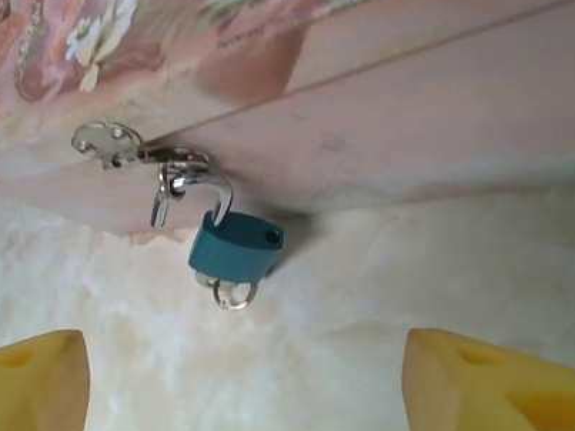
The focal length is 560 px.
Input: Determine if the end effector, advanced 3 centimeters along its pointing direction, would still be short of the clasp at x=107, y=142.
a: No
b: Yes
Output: b
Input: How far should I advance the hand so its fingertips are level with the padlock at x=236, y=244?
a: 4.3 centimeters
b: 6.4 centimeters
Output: b
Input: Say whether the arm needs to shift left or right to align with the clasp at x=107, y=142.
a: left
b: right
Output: a
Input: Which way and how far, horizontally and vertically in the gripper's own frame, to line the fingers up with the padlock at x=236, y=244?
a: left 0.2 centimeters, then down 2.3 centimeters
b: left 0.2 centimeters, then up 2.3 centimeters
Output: a
